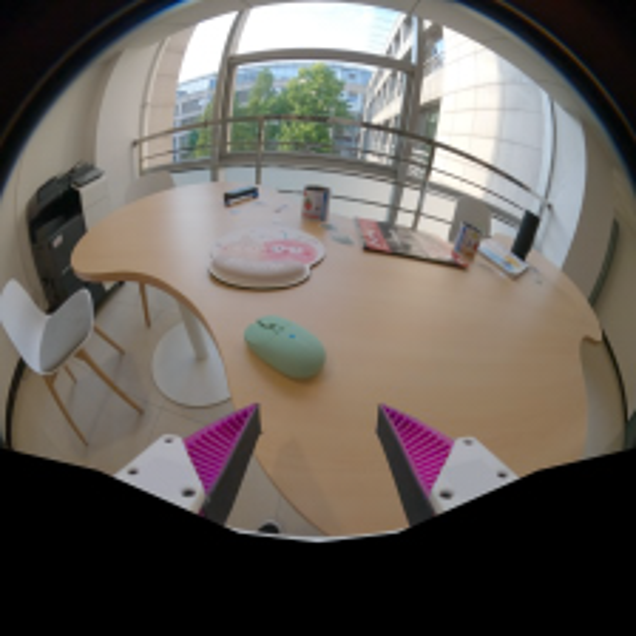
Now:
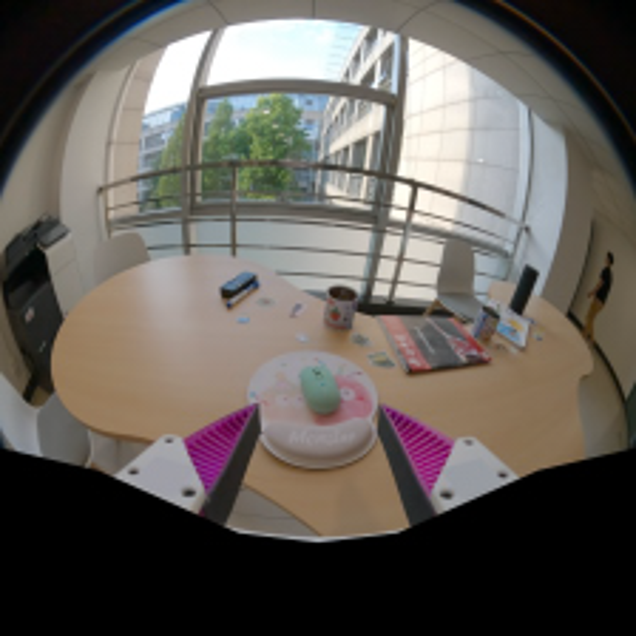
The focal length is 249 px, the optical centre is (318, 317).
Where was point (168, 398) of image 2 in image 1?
[156, 249]
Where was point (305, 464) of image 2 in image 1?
[233, 281]
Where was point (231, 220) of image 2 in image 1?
[256, 166]
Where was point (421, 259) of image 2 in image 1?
[439, 217]
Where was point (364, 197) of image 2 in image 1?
[388, 153]
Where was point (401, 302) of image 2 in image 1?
hidden
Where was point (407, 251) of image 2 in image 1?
[424, 206]
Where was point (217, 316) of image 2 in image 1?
[216, 212]
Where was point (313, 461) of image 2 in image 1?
[240, 279]
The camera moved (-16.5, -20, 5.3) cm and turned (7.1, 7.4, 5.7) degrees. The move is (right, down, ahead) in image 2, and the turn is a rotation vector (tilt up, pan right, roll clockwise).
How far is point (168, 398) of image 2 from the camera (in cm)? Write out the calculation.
Match in image 1: (156, 249)
Lens distortion: too large to triangulate
Depth by eye ~ 36.2 cm
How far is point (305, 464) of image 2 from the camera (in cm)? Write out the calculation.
Match in image 1: (233, 281)
Lens distortion: too large to triangulate
Depth by eye ~ 30.3 cm
